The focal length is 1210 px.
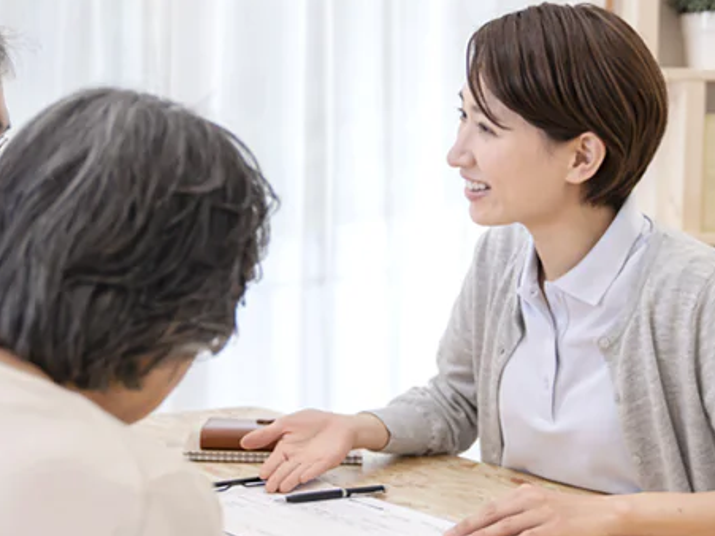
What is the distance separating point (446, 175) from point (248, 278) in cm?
266

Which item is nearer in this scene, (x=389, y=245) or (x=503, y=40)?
(x=503, y=40)

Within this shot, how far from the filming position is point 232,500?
1558 millimetres

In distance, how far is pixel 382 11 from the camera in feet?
11.3

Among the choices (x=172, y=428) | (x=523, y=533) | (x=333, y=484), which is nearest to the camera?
(x=523, y=533)

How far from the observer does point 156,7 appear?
3.38 m

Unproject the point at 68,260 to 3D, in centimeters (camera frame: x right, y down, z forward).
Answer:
(-18, 0, 76)

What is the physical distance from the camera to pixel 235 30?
342 centimetres

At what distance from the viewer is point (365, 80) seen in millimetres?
3480

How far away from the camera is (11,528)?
25.9 inches

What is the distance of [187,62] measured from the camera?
3.44 m

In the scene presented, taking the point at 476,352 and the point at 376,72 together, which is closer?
the point at 476,352

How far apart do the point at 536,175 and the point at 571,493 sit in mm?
546

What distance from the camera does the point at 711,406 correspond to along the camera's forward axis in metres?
1.69

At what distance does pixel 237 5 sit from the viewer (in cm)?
342

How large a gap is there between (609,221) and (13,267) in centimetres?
131

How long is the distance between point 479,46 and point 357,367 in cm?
177

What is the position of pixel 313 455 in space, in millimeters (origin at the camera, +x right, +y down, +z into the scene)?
(-62, 259, 1671)

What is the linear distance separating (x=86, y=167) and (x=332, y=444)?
1007mm

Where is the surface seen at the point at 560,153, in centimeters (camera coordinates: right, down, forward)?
(31, -18, 187)

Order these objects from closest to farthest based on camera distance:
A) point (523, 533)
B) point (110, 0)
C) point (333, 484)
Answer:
point (523, 533)
point (333, 484)
point (110, 0)

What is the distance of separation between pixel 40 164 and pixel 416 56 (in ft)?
9.14

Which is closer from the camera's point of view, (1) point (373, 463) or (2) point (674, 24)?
(1) point (373, 463)
